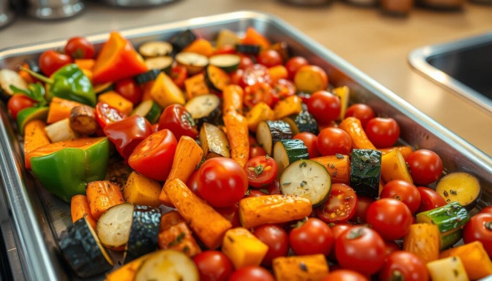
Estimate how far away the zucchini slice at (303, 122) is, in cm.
41.8
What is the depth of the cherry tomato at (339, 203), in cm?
33.4
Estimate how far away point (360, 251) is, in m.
0.279
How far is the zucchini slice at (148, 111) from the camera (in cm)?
43.9
